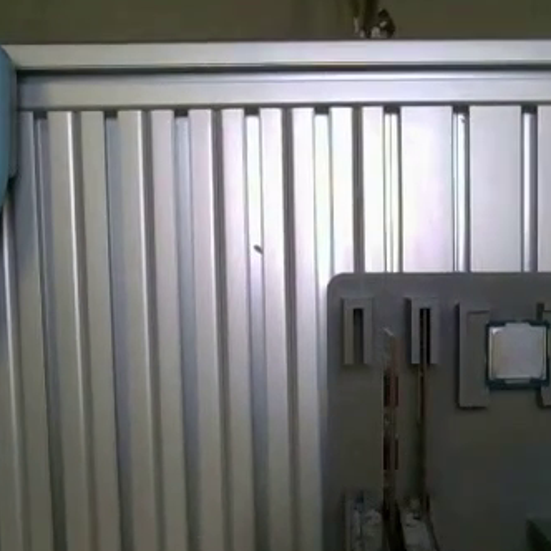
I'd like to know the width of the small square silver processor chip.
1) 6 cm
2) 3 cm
2)

